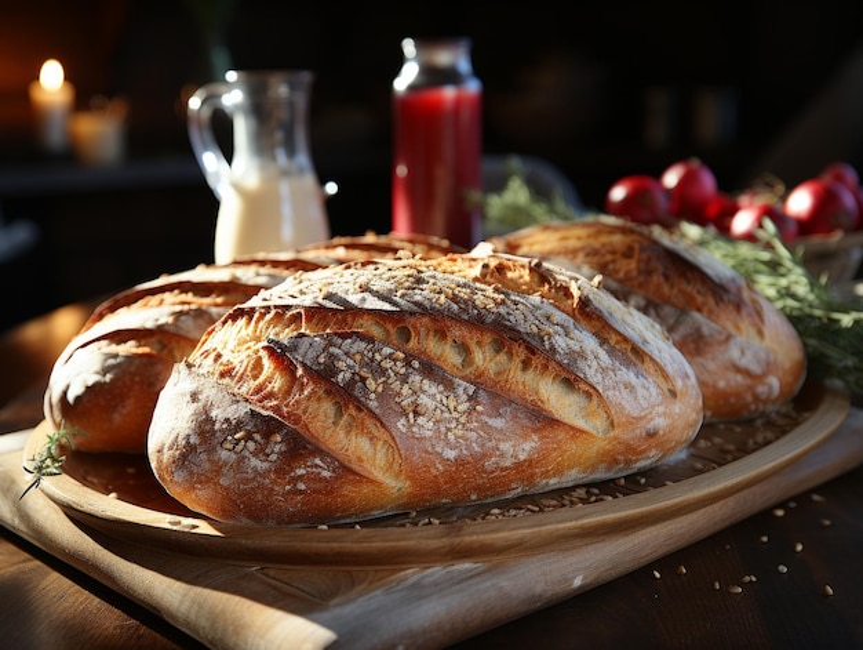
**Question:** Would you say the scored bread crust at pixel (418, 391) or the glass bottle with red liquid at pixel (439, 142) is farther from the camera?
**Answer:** the glass bottle with red liquid

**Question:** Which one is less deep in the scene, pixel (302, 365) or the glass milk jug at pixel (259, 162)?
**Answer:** pixel (302, 365)

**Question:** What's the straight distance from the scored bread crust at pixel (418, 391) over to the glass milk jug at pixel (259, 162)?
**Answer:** approximately 42.2 cm

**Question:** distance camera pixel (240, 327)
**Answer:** approximately 87.3 cm

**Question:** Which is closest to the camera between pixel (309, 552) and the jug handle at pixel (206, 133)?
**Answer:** pixel (309, 552)

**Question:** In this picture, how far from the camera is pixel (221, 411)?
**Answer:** approximately 83.4 cm

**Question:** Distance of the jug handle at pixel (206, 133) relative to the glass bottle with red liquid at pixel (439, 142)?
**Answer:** approximately 17.3 cm

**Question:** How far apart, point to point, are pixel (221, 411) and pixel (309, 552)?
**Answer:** approximately 8.2 cm

